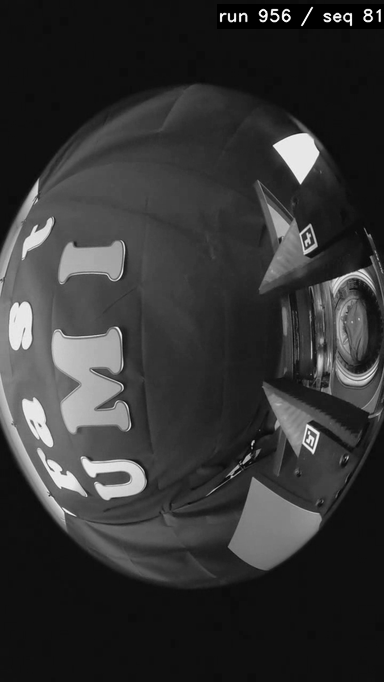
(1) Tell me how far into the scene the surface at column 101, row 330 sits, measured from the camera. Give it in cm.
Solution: 51.7 cm
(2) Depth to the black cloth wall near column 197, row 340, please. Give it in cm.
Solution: 69.8 cm
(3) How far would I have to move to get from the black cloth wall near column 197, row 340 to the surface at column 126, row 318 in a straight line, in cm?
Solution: 32.7 cm
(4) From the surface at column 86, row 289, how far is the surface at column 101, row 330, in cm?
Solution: 16.8 cm
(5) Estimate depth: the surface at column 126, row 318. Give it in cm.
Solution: 56.2 cm
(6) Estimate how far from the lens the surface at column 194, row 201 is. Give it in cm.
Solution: 64.1 cm
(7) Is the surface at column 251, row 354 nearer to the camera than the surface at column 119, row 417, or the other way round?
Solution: the surface at column 119, row 417
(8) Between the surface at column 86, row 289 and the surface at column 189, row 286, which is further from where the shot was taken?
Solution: the surface at column 189, row 286
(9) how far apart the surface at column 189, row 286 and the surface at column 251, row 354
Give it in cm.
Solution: 48.7 cm
